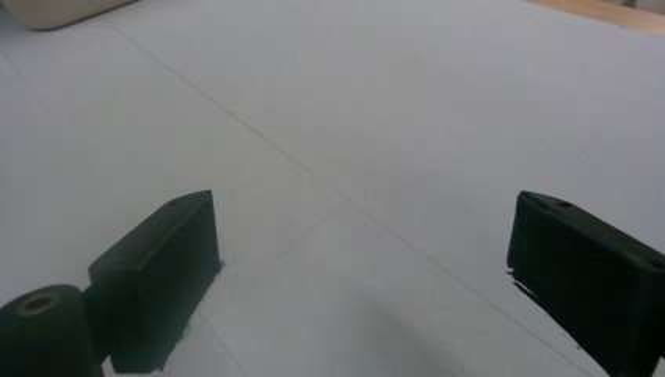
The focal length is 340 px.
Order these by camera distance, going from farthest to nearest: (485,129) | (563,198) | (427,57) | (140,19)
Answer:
1. (140,19)
2. (427,57)
3. (485,129)
4. (563,198)

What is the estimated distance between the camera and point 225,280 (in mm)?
165

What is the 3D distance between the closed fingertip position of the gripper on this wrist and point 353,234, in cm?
6.8

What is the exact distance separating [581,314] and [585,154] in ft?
0.576

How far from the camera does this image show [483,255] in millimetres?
168

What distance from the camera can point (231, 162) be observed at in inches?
8.49

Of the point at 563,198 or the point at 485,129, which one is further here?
the point at 485,129

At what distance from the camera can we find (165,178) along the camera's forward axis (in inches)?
8.24

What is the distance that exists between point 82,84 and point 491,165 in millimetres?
318

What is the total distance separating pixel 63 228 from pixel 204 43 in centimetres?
20.2

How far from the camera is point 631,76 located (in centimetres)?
25.2

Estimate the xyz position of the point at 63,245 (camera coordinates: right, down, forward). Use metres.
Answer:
(-0.144, 0.031, 0.181)

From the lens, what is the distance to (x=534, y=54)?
27.6 centimetres

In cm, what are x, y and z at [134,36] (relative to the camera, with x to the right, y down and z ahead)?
(-19.1, -14.6, 32.6)

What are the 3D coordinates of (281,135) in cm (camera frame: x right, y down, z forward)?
(-3.4, -3.5, 22.9)

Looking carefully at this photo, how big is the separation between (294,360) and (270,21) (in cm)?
31.0

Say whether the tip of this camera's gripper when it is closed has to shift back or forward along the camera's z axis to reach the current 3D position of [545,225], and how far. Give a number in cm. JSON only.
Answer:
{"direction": "back", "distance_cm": 3.2}

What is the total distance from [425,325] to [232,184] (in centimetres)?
13.0

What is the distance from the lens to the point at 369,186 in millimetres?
199

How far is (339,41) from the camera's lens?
0.304 metres

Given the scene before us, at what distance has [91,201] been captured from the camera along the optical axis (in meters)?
0.200

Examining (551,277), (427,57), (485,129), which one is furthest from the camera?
(427,57)

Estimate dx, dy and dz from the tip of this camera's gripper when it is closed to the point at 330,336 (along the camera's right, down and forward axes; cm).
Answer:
(-1.0, 5.8, 3.4)

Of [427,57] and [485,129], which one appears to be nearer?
[485,129]

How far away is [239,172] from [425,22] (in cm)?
23.3

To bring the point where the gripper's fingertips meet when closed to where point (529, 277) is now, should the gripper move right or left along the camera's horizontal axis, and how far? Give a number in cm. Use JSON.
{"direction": "right", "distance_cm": 4.2}

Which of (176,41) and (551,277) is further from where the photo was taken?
(176,41)
